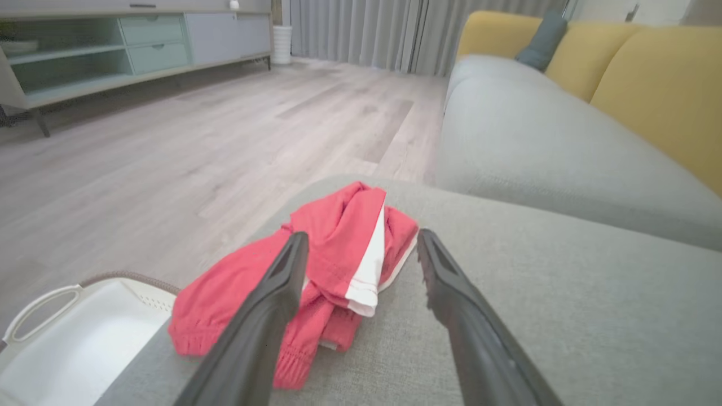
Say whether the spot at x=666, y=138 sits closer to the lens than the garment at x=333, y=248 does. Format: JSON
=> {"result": false}
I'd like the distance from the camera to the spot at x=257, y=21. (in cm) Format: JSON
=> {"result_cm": 235.2}
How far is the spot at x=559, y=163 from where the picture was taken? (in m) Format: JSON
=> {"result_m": 0.535}
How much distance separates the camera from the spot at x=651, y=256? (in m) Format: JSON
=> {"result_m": 0.293}
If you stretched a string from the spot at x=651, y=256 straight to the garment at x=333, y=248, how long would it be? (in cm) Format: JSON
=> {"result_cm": 36.1}
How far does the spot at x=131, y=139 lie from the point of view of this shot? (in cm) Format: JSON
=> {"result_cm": 126.0}
